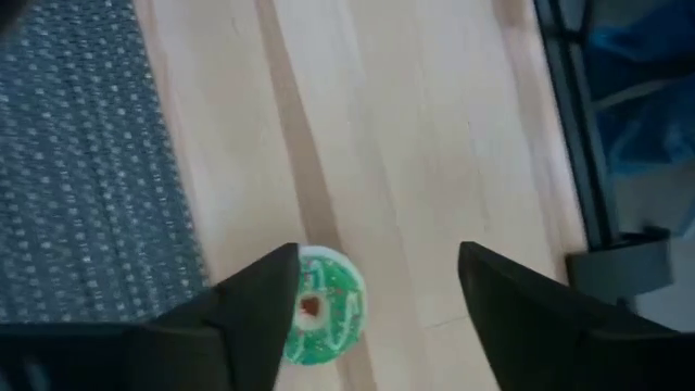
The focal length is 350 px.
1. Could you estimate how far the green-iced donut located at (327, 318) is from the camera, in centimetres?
Around 14.8 cm
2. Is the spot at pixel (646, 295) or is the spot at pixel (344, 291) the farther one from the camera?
The spot at pixel (646, 295)
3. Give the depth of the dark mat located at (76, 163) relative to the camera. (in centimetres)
Around 14.8 cm
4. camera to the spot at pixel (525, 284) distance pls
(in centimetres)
Around 7.5 cm
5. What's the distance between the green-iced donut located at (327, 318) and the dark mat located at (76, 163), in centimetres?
Around 12.5 cm
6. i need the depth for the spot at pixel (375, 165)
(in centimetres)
Around 16.9 cm
